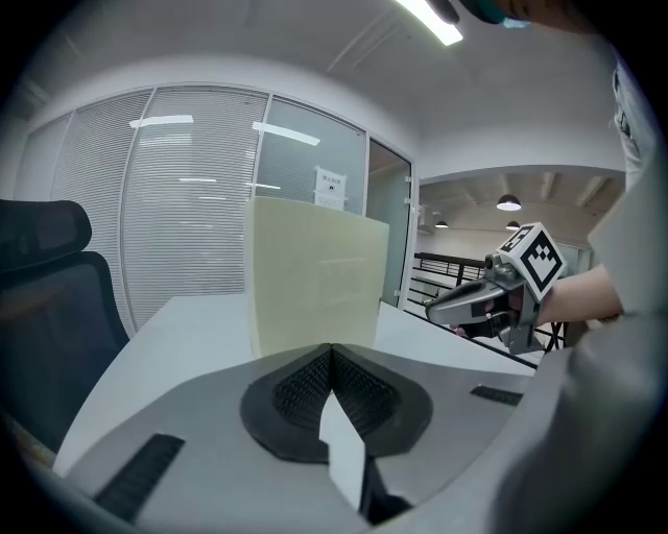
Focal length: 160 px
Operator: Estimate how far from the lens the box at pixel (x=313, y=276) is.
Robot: 187 mm
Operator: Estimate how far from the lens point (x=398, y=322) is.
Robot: 549 mm
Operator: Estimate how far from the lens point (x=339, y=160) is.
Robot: 1368 mm
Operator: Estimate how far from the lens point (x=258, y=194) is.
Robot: 1085 mm
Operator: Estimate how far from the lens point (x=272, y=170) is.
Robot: 1101 mm
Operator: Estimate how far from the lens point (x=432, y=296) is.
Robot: 2183 mm
